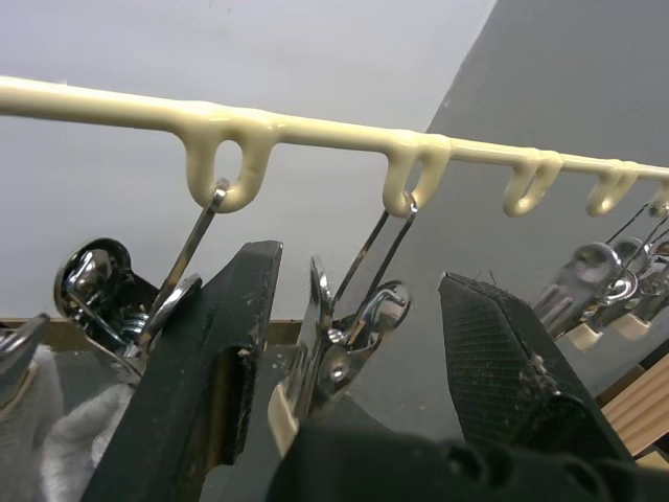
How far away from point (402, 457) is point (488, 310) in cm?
4.3

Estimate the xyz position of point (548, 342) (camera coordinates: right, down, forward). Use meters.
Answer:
(0.039, 0.017, 0.074)

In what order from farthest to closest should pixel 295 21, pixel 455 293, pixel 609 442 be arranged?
pixel 295 21 > pixel 455 293 > pixel 609 442

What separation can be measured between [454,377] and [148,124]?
81 millimetres

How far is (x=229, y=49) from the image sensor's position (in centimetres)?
59.5

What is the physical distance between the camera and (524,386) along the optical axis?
6.7 centimetres

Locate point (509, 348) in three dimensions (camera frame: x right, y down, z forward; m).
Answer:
(0.032, 0.018, 0.073)

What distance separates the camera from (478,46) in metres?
0.763

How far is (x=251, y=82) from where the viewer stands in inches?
25.10

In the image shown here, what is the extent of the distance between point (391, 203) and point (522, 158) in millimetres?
45

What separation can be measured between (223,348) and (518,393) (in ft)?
0.162

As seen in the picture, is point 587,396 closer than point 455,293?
Yes

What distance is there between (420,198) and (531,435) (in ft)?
0.214

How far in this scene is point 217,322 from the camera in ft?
0.224

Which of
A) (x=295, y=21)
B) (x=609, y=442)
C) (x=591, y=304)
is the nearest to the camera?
(x=609, y=442)

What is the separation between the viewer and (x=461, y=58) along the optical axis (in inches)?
31.11

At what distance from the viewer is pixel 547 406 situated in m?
0.063

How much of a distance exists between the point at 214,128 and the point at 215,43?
1.932 feet

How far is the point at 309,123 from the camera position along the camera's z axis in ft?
0.305

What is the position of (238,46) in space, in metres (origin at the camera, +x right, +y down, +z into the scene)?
(-0.140, -0.299, 0.597)

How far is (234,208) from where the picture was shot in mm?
83

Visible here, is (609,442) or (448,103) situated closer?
(609,442)

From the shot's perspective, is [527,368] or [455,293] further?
[455,293]
